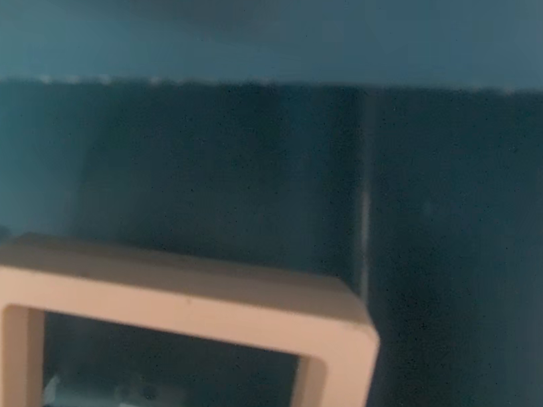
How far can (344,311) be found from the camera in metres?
0.081

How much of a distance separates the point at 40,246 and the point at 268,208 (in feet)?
0.199

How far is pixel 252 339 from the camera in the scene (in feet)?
0.246

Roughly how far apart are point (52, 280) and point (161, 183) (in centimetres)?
4.9

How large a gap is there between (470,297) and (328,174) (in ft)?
0.147

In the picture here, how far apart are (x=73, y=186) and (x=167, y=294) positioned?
5.4cm

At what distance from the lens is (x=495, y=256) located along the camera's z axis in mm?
88

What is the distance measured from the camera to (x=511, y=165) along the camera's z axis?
0.282 feet

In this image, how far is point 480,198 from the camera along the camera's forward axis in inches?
3.63

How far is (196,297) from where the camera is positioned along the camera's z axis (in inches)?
2.89

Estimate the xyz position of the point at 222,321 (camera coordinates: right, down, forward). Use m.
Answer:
(-0.008, 0.018, 0.074)

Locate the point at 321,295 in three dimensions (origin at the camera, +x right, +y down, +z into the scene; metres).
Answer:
(0.008, 0.015, 0.085)

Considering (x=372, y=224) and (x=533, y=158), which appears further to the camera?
(x=372, y=224)

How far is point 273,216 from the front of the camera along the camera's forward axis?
0.122m

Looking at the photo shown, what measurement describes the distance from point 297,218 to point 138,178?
43 mm

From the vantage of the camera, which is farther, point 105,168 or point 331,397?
point 105,168

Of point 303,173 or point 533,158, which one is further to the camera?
point 303,173

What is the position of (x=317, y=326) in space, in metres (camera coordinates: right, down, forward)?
(0.007, 0.018, 0.076)

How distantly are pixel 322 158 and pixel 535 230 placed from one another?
0.054 meters

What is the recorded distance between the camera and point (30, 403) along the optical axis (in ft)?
0.280

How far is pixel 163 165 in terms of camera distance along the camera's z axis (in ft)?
0.380
